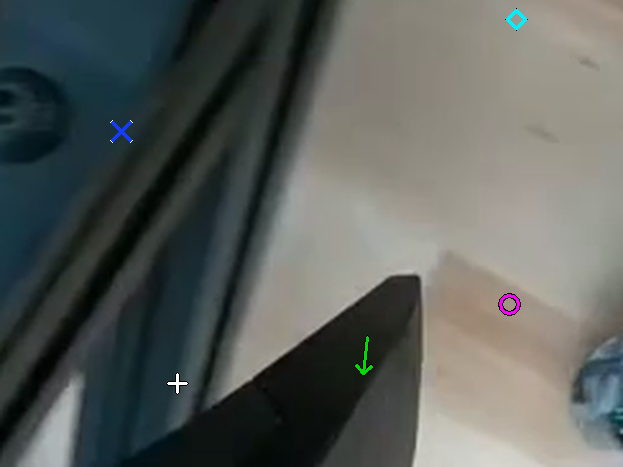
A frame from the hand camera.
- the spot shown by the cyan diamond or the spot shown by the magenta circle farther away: the spot shown by the magenta circle
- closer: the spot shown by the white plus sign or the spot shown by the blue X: the spot shown by the blue X
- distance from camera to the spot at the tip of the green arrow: 78 mm
